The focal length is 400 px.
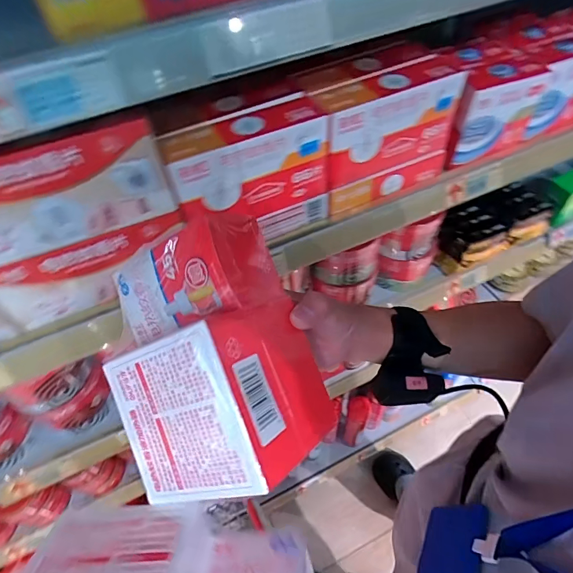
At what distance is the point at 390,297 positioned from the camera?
34.13 inches

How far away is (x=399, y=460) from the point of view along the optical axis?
136.3cm

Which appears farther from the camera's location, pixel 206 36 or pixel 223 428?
pixel 206 36

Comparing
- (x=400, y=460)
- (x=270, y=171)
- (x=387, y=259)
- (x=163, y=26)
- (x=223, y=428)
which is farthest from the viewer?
(x=400, y=460)

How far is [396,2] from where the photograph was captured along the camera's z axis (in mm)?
378

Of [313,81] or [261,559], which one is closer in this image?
[261,559]

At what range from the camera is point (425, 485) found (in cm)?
45.8

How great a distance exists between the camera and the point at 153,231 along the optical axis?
436mm

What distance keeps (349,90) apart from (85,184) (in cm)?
30.3

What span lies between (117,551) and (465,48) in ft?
2.280

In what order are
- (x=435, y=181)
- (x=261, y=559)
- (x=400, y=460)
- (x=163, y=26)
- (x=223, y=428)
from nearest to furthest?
(x=223, y=428)
(x=261, y=559)
(x=163, y=26)
(x=435, y=181)
(x=400, y=460)

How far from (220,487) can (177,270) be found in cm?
13.7

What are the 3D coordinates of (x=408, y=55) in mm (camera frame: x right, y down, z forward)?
(155, -294, 509)

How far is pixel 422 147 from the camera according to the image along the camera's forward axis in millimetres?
526

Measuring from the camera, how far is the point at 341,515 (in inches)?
53.66

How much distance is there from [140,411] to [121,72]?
0.251m

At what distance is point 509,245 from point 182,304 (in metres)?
0.805

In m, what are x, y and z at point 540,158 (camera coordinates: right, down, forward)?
(0.399, -0.201, 0.628)

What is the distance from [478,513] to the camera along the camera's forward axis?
346mm

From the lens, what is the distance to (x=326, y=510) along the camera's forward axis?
1.370 meters

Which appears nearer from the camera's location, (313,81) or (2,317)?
(2,317)

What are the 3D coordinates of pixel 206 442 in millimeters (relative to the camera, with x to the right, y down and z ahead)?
(-46, 90, 232)
